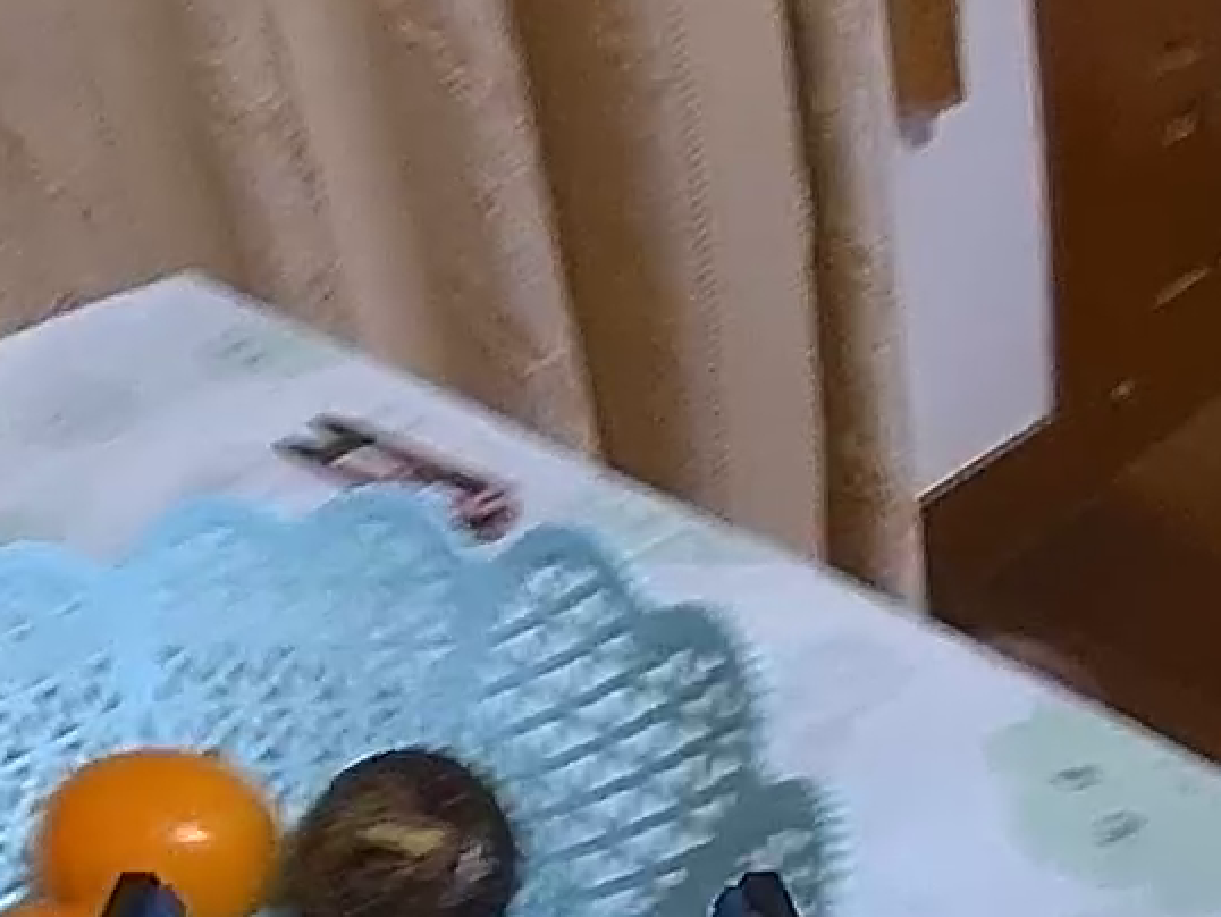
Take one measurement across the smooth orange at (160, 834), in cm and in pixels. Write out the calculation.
Physical size ≈ 4.1 cm
Opposite edges: (50, 803), (273, 866)
Apparent size = √((273 - 50)² + (866 - 803)²) = 232 px
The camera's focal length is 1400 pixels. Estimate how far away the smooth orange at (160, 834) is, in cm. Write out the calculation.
Depth = focal length × physical size / apparent size = 1400 × 4.1 / 232 = 24.7 cm
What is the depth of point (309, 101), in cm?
78.8
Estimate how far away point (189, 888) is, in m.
0.227
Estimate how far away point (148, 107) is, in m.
0.781
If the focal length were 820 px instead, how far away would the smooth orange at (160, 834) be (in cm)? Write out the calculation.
Depth = focal length × physical size / apparent size = 820 × 4.1 / 232 = 14.5 cm
